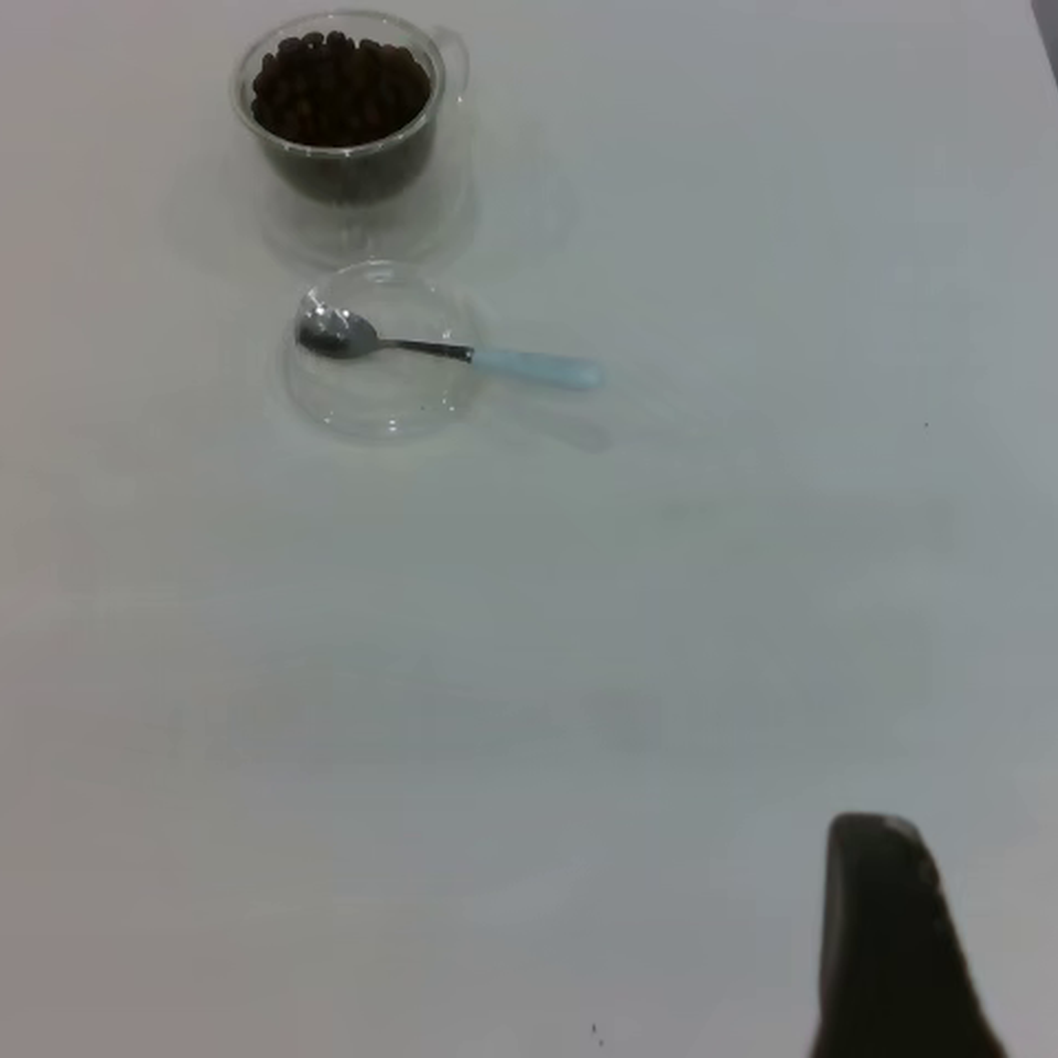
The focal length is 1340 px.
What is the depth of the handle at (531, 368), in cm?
57.7
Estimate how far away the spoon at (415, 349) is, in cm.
57.3
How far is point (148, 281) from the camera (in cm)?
59.1
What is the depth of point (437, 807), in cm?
47.4
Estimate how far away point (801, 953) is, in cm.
45.3
